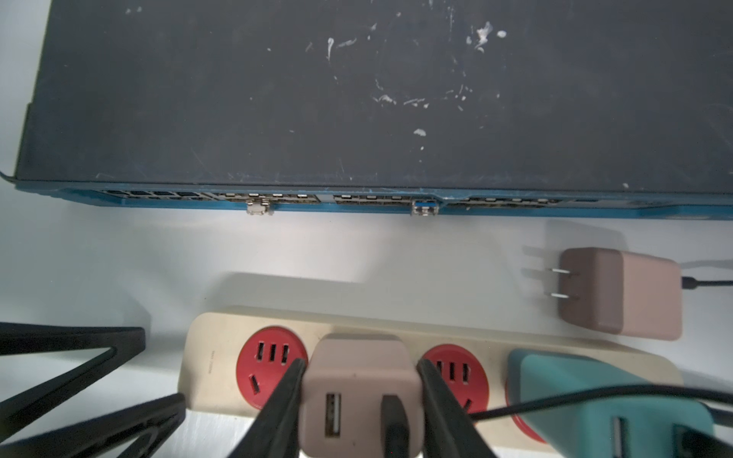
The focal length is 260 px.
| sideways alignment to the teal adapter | Right 8.2 cm. |
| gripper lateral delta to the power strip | Left 7.5 cm. |
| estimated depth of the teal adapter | 8.0 cm. |
